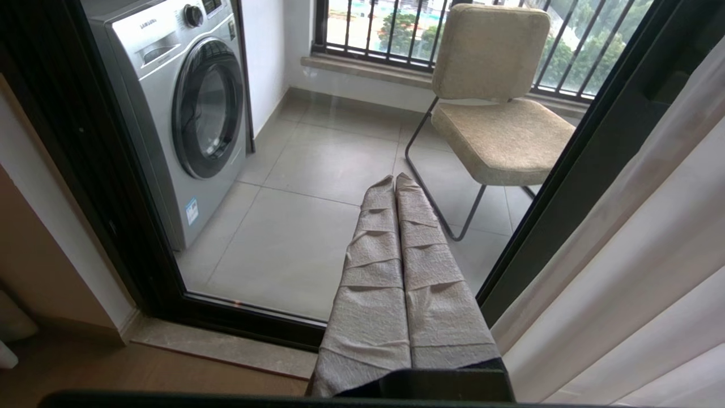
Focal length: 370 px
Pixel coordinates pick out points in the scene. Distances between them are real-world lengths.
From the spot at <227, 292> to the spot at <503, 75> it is 1.44 m.
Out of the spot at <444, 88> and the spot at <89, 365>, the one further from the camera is the spot at <444, 88>.
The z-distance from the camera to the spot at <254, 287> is 1.33 m.
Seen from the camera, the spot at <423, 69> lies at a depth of 1.88 m.
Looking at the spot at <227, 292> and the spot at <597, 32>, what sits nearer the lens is the spot at <227, 292>.
